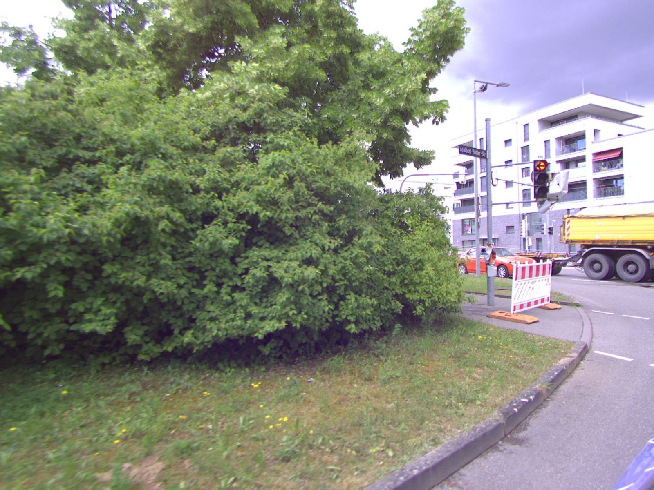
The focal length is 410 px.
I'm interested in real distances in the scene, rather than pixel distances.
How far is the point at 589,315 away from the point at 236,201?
7.43m

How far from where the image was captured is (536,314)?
8.21 meters

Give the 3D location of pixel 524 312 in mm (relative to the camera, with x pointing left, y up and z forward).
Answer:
(-3877, -1278, 7894)

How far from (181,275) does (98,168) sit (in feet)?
4.84

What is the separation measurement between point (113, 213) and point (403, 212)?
5210 millimetres

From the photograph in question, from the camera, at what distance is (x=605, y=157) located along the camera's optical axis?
47064 millimetres

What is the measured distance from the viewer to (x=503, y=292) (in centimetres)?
1137

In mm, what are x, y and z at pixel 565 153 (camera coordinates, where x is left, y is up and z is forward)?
(-29472, 10876, 49415)

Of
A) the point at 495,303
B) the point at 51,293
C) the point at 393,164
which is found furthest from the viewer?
the point at 393,164

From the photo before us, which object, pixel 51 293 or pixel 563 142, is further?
pixel 563 142

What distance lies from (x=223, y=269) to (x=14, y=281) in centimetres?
192

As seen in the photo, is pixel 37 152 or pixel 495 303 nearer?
pixel 37 152

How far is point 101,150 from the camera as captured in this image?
15.4 ft

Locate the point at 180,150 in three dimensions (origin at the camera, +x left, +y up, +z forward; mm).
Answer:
(1837, 1138, 5109)

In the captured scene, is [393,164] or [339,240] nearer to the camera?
[339,240]

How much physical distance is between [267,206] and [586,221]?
17.0 metres

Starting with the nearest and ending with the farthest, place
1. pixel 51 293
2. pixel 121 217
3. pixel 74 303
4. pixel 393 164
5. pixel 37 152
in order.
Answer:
pixel 121 217
pixel 74 303
pixel 51 293
pixel 37 152
pixel 393 164

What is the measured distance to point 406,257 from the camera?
255 inches

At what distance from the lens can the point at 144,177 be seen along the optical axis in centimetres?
421

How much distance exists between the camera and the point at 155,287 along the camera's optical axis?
414 centimetres

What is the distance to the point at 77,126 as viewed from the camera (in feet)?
15.9

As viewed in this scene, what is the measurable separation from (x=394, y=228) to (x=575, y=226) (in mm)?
14379

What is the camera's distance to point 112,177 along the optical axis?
4.06m
